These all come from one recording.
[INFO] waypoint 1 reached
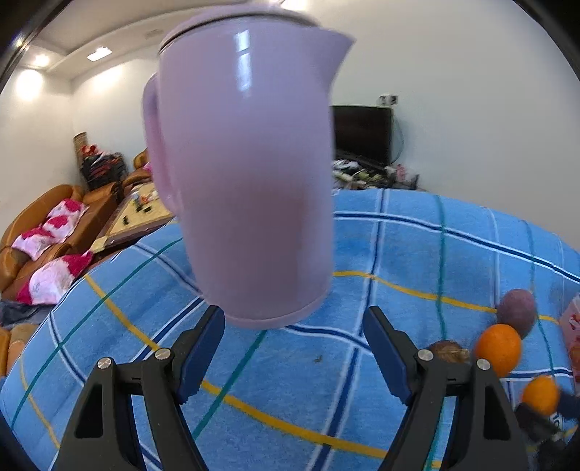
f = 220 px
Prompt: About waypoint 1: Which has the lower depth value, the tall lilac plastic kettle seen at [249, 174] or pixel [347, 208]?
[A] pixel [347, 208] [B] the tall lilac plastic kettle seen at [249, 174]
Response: B

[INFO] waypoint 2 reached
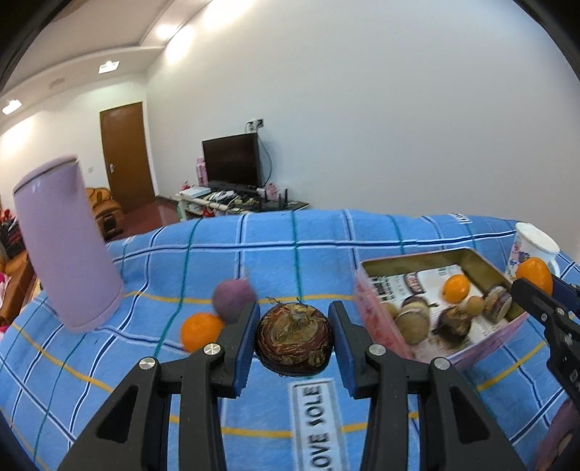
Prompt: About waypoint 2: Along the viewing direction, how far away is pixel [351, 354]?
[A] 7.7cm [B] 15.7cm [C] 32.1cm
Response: A

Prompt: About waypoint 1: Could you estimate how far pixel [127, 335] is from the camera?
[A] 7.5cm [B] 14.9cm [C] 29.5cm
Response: B

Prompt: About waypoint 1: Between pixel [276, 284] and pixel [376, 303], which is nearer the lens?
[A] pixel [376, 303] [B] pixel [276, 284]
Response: B

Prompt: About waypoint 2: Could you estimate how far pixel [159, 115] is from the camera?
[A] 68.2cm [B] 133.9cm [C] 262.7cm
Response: C

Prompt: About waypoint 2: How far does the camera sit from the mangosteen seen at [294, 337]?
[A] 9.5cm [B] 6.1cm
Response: A

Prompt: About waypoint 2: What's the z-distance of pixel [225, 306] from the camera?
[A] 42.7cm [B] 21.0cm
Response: B

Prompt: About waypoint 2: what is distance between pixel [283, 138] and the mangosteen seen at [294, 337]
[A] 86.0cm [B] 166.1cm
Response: B

